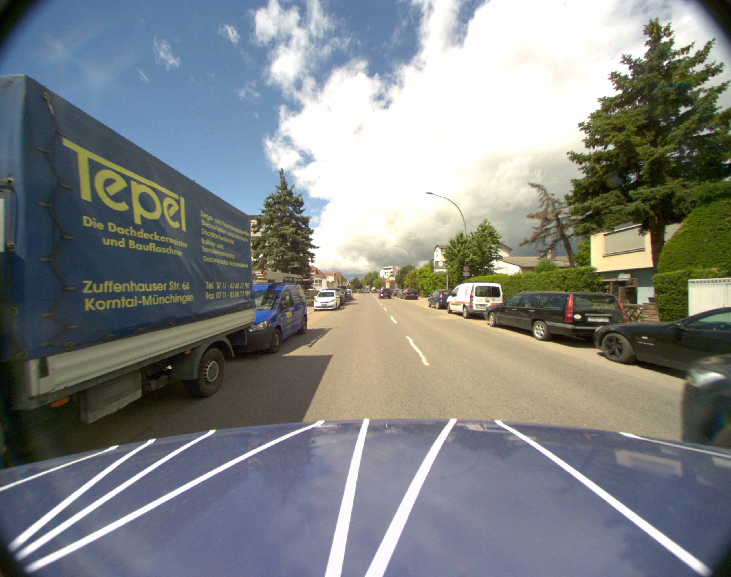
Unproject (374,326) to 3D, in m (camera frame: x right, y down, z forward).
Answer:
(0.34, 1.55, 11.36)

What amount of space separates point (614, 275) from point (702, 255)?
52.8 ft

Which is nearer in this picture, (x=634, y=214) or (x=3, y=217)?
(x=3, y=217)

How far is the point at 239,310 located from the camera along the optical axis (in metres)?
4.44

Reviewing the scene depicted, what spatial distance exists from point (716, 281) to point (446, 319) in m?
8.33

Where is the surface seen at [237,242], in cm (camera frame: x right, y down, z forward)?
(-234, -89, 465)

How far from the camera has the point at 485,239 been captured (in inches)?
838

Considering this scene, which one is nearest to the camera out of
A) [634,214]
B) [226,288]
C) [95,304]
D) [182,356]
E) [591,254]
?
[95,304]

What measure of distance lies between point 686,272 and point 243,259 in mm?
11245

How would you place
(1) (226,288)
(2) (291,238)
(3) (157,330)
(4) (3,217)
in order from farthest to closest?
(2) (291,238) > (1) (226,288) > (3) (157,330) > (4) (3,217)

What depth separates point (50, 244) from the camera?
1.83 meters

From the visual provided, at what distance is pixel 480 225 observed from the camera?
23.0 m

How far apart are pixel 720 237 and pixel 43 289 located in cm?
1239

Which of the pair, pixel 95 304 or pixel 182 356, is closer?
pixel 95 304

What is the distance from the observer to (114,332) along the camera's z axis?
88.8 inches

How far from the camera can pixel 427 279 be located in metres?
39.0

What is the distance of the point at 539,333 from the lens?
24.4 feet

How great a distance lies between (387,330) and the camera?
1006 centimetres

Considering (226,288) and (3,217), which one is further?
(226,288)

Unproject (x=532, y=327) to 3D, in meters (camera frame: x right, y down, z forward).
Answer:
(5.00, 1.10, 7.74)

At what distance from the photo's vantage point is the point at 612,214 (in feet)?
34.5

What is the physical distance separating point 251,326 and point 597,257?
25.6 meters

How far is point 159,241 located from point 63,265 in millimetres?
960
